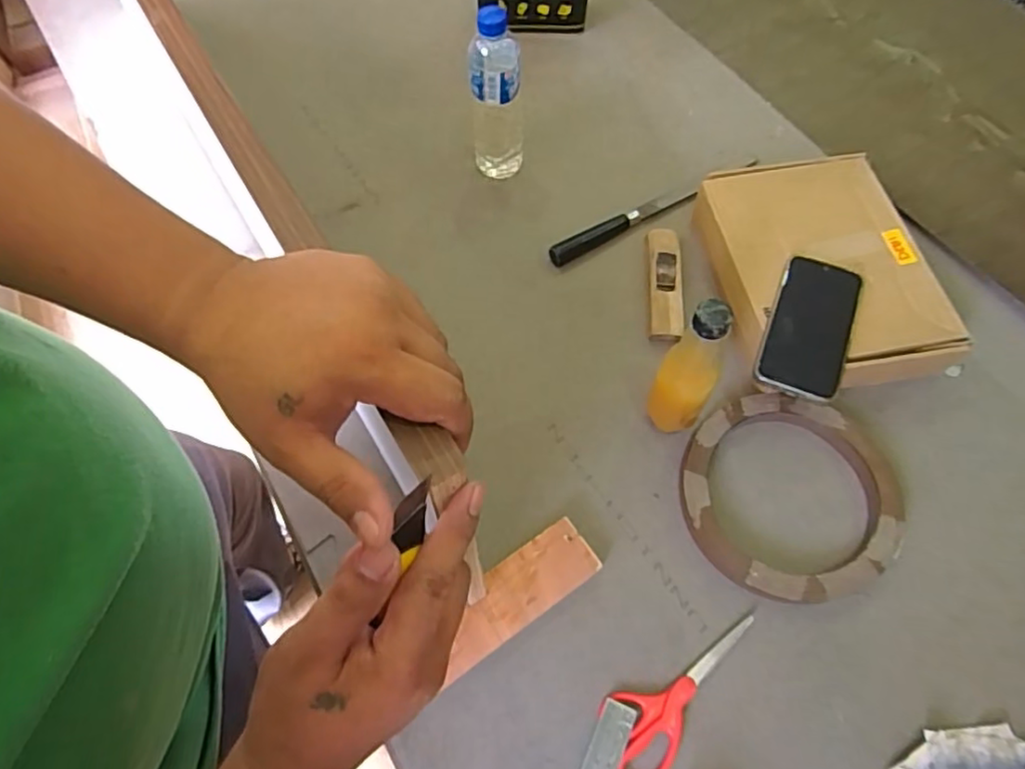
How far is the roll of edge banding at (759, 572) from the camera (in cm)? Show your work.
Edge pixels: (680, 498), (903, 498)
Actual size ~ 22.2 cm
Apparent size = 903 - 680 = 223 px
Focal length ~ 620 px
Distance = focal length * actual size / apparent size = 620 * 22.2 / 223 = 61.7 cm
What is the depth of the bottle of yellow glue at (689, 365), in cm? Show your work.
Edge pixels: (726, 304), (658, 430)
Actual size ~ 13.4 cm
Apparent size = sqrt((726 - 658)**2 + (430 - 304)**2) = 143 px
Distance = focal length * actual size / apparent size = 620 * 13.4 / 143 = 58.1 cm
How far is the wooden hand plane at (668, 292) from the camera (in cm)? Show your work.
Edge pixels: (663, 228), (668, 341)
Actual size ~ 13.2 cm
Apparent size = sqrt((668 - 663)**2 + (341 - 228)**2) = 113 px
Distance = focal length * actual size / apparent size = 620 * 13.2 / 113 = 72.4 cm
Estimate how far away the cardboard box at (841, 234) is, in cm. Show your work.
Edge pixels: (788, 164), (870, 384)
Actual size ~ 26.6 cm
Apparent size = sqrt((870 - 788)**2 + (384 - 164)**2) = 235 px
Distance = focal length * actual size / apparent size = 620 * 26.6 / 235 = 70.2 cm
